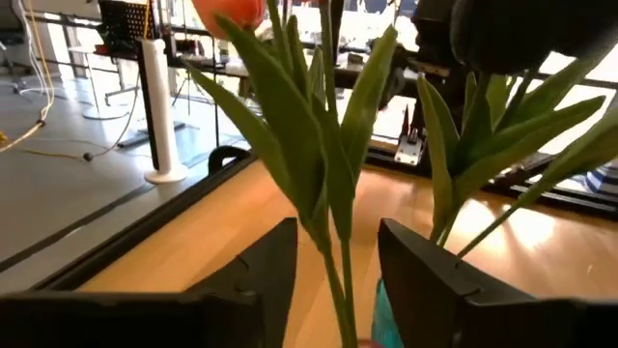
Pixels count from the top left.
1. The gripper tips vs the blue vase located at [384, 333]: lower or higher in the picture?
higher
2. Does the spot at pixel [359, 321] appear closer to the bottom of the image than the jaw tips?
yes
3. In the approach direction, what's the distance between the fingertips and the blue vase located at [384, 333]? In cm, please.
12.1
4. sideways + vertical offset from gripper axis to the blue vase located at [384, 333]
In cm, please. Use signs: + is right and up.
5.6, -17.4
